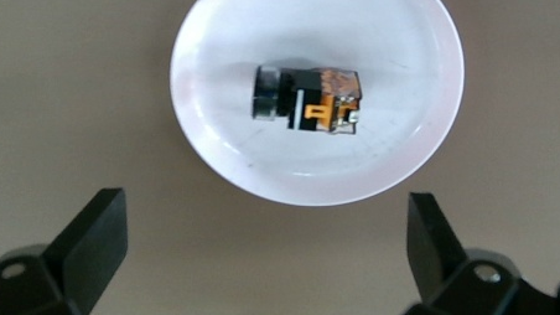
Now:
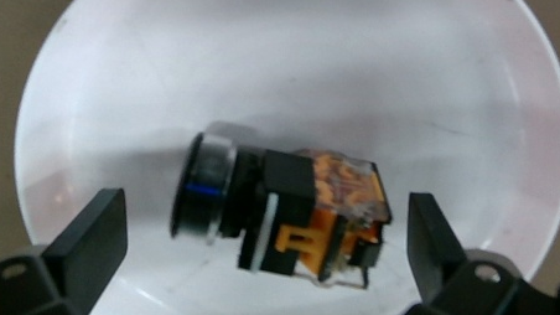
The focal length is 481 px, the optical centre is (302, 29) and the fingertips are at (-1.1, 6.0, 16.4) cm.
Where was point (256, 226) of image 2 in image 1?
[293, 106]
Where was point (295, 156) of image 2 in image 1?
[311, 72]
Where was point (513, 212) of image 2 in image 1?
[433, 112]
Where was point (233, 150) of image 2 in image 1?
[278, 72]
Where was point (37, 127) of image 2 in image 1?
[182, 53]
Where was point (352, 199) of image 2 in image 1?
[342, 89]
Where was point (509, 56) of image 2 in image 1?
[434, 26]
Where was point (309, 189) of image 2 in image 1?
[318, 86]
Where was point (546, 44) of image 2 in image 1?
[451, 22]
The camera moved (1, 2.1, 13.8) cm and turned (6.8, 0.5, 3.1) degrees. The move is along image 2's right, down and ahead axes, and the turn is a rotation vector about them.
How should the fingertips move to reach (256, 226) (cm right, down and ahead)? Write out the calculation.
In image 1: (293, 106)
Lens distortion: small
Corrected for the turn = (293, 106) rotated by (-6.8, -0.5, -3.1) degrees = (294, 166)
Shift in y = 166 - 226 = -60 px
Pixels from centre = 166 - 29 = 137 px
Depth = (focal length * move down - pixels from centre * move ahead) / shift = (481 * 2.1 - 137 * 13.8) / (-60) = (1010.1 - 1890.6) / (-60) = -880.5 / (-60) = 14.7 cm
Right of the camera = (x - centre x) * depth / focal length = (256 - 302) * 14.7 / 481 = -1.4 cm
Down from the camera = (y - centre y) * depth / focal length = (226 - 29) * 14.7 / 481 = 6.0 cm
From the fingertips = (right, down, depth) - fingertips = (-1.4, 6.0, 14.7) - (-1.1, 6.0, 16.4) = (-0.3, 0.0, -1.7) cm
Would the fingertips close on that exact spot? yes
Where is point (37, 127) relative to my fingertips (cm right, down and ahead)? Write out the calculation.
In image 1: (182, 53)
Lens distortion: small
Corrected for the turn = (182, 53) rotated by (-6.8, -0.5, -3.1) degrees = (179, 118)
Shift in x = 179 - 37 = 142 px
Pixels from centre = 179 - 302 = -123 px
Depth = (focal length * move right - pixels from centre * move ahead) / shift = (481 * 1 - (-123) * 13.8) / 142 = (481 - (-1697.4)) / 142 = 2178.4 / 142 = 15.3 cm
Right of the camera = (x - centre x) * depth / focal length = (37 - 302) * 15.3 / 481 = -8.4 cm
Down from the camera = (y - centre y) * depth / focal length = (127 - 29) * 15.3 / 481 = 3.1 cm
From the fingertips = (right, down, depth) - fingertips = (-8.4, 3.1, 15.3) - (-1.1, 6.0, 16.4) = (-7.3, -2.9, -1.1) cm
Would the fingertips close on that exact spot? no
